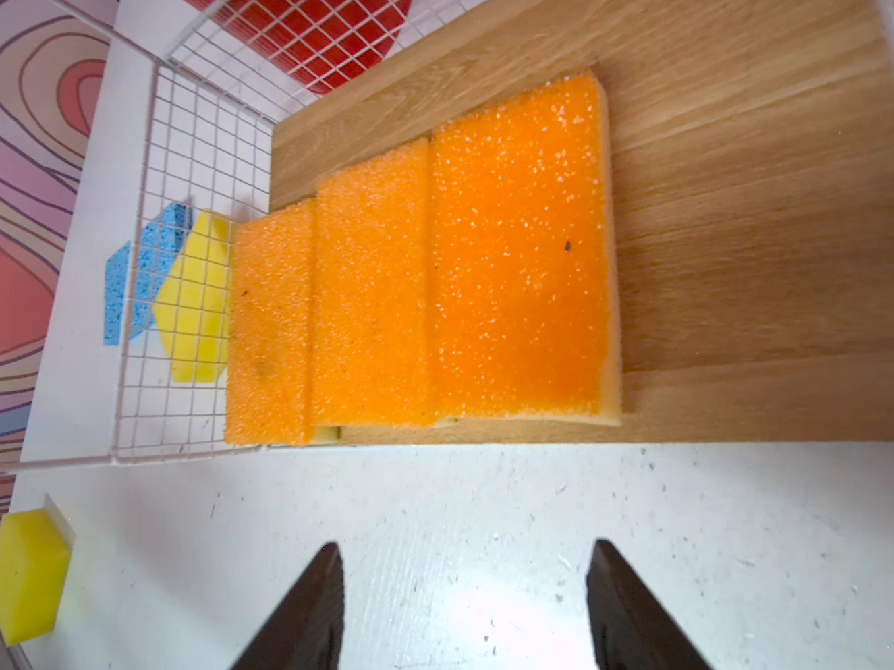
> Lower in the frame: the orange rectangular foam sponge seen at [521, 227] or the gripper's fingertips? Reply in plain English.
In the frame, the gripper's fingertips appear lower than the orange rectangular foam sponge seen at [521, 227].
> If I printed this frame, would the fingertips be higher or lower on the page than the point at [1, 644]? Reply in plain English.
The fingertips are higher in the frame.
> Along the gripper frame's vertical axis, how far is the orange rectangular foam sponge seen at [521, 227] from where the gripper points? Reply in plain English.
It's 38 mm up.
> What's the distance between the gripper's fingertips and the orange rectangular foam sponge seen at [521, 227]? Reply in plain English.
Looks like 107 mm.
